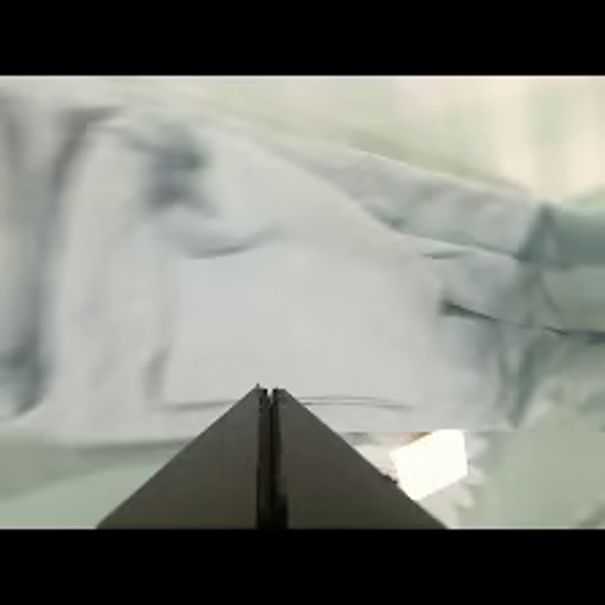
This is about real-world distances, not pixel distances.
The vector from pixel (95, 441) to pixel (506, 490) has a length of 30.6 centimeters.
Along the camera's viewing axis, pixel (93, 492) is 32.2 centimeters out.
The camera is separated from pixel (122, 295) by 31.6 centimeters.
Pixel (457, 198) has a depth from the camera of 41.7 centimeters.
